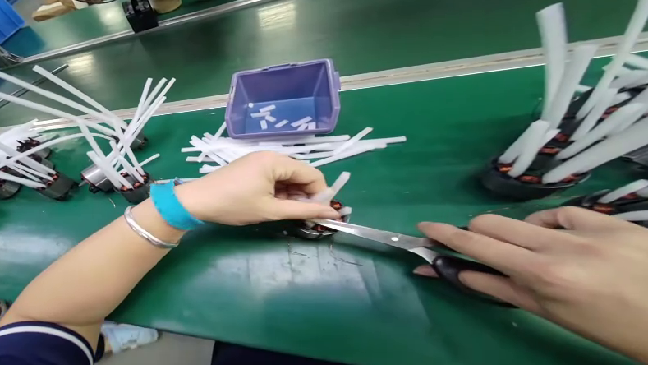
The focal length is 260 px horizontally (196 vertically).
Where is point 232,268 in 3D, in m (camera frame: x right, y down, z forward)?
(-0.083, 0.116, 0.255)

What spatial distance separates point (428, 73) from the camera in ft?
1.438

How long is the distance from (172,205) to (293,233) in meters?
0.150

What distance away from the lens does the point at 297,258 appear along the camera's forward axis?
0.898 feet

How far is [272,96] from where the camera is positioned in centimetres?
39.6

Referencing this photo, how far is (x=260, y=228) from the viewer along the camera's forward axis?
0.288 meters

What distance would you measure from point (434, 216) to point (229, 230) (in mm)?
191

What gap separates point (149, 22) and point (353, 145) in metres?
0.682

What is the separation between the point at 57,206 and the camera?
26.0cm

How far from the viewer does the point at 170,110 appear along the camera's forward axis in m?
0.374

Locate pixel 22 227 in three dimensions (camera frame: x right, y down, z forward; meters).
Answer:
(-0.411, 0.092, 0.232)

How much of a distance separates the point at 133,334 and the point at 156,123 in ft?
3.066

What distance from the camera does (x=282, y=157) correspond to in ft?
0.646

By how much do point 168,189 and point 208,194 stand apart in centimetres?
3.4

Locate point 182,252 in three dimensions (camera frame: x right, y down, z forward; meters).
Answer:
(-0.144, 0.106, 0.261)

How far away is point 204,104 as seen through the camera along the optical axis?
41.0 cm

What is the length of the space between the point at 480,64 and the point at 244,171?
389 mm

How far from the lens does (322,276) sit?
0.267 m
